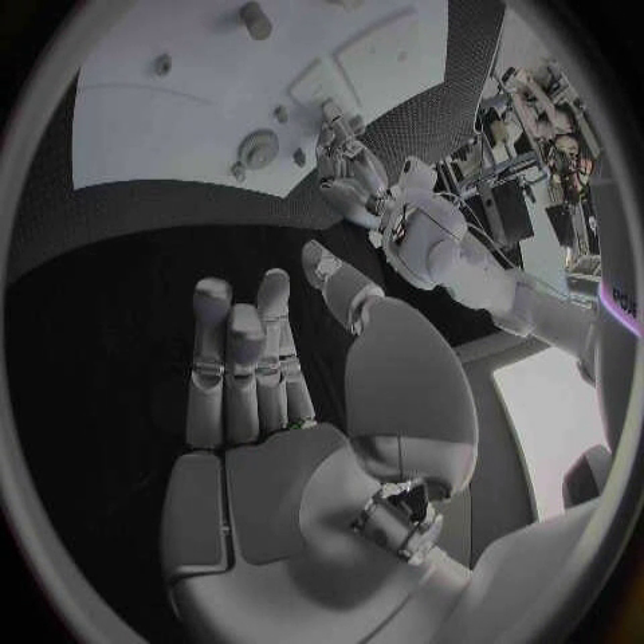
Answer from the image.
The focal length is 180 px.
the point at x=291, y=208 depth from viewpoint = 464 millimetres
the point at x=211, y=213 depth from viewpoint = 304 millimetres
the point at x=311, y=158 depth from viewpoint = 296 millimetres
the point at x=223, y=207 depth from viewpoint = 307 millimetres
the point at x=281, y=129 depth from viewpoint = 203 millimetres
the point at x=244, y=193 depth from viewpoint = 308 millimetres
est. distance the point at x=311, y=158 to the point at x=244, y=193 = 142 millimetres
